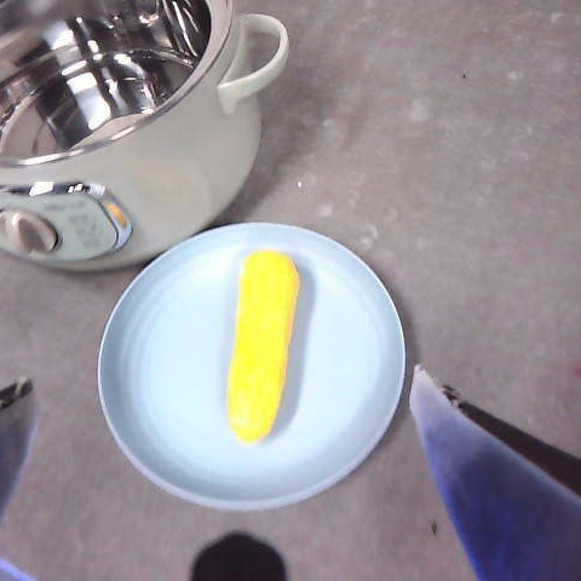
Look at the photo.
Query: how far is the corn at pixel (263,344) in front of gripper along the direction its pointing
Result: Along where the gripper points, the separation between its tips and the corn at pixel (263,344) is 187 mm.
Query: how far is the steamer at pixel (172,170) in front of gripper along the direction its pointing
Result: Along where the gripper points, the separation between its tips and the steamer at pixel (172,170) is 243 mm.
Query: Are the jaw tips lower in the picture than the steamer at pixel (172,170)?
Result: Yes.
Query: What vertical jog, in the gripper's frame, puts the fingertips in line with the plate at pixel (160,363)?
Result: In the gripper frame, the vertical correction needed to align with the plate at pixel (160,363) is 115 mm down.
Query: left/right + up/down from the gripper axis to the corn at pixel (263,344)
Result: To line the gripper up with the corn at pixel (263,344) in its own frame, it should move 21 mm right and 82 mm down.
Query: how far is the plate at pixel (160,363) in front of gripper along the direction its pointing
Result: Along where the gripper points, the separation between its tips and the plate at pixel (160,363) is 222 mm.
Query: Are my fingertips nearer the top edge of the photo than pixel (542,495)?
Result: Yes.
